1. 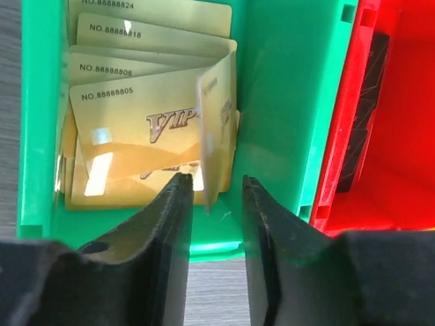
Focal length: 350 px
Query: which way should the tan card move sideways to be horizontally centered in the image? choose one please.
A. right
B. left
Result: A. right
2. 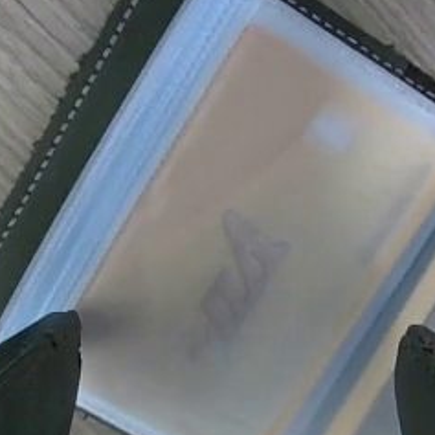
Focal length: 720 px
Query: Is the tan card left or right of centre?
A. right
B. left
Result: A. right
